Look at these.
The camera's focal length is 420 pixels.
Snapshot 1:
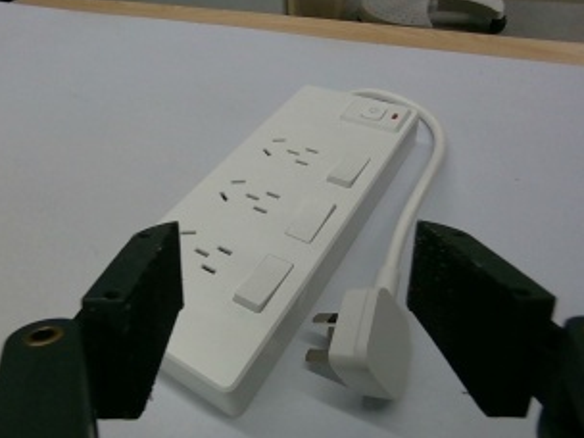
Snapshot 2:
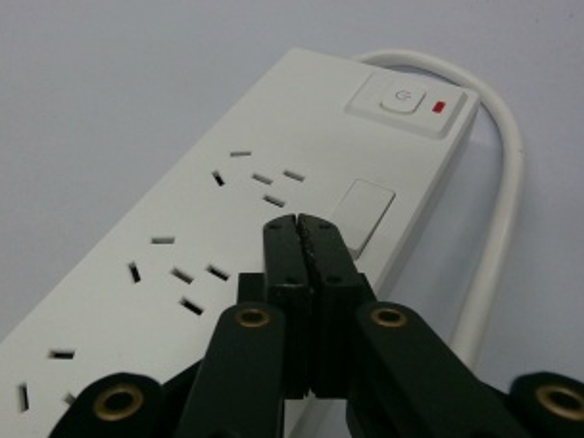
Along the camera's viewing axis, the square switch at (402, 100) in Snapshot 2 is 16 centimeters out.
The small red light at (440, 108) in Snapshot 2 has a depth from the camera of 16 centimeters.
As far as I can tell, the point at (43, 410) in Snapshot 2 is 10 centimeters from the camera.
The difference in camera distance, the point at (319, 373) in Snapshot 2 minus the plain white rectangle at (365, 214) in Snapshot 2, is -5 centimeters.
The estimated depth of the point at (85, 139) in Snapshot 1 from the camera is 31 centimeters.
